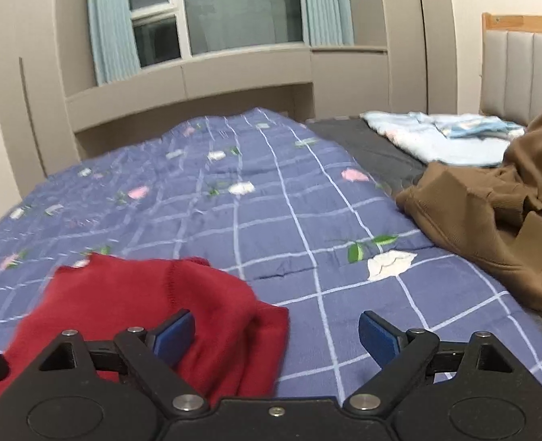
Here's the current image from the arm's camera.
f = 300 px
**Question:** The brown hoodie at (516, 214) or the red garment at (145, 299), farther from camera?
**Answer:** The brown hoodie.

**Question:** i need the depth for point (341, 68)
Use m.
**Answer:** 1.510 metres.

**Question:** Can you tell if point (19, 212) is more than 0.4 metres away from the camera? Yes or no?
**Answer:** Yes.

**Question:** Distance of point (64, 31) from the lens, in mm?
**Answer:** 1226 millimetres.

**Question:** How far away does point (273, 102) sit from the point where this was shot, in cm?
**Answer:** 164.7 centimetres.

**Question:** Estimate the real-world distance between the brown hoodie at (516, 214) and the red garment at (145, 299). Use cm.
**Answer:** 40.5 centimetres.

